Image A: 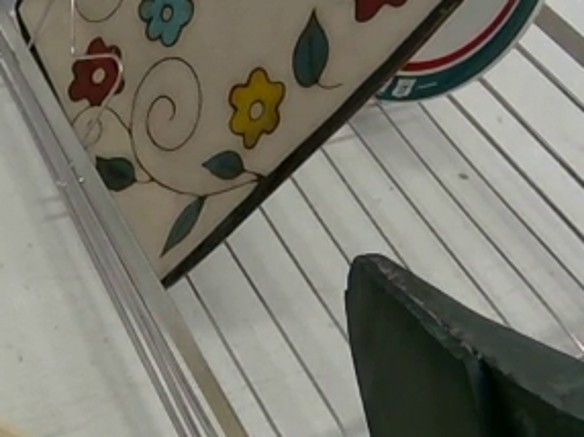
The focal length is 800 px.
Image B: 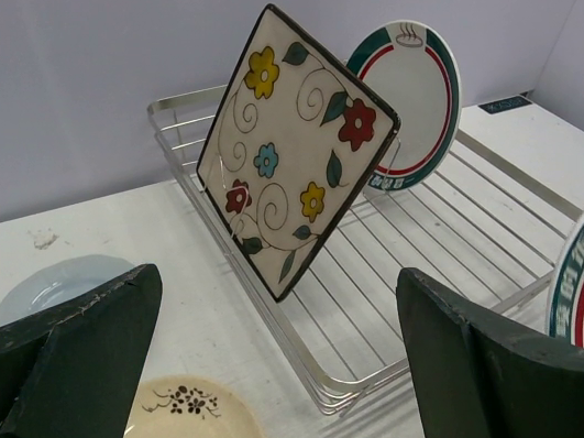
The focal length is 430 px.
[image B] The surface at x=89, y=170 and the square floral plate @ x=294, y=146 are 28.8 cm apart.
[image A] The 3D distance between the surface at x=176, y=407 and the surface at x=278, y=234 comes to 13.8 cm.
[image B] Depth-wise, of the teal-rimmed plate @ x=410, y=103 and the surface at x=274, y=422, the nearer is the surface at x=274, y=422.
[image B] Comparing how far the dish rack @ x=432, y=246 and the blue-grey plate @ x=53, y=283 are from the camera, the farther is the dish rack.
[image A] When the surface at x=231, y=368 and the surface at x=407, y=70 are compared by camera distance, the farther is the surface at x=407, y=70.
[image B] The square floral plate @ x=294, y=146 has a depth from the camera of 39.9 cm.
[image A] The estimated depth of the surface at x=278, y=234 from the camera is 47.4 cm.
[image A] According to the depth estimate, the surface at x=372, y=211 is 50.8 cm from the camera.
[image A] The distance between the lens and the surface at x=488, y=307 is 48.9 cm.
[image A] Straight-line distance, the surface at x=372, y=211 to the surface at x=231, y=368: 15.0 cm.
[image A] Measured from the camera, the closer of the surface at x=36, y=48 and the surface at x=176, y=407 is the surface at x=176, y=407.
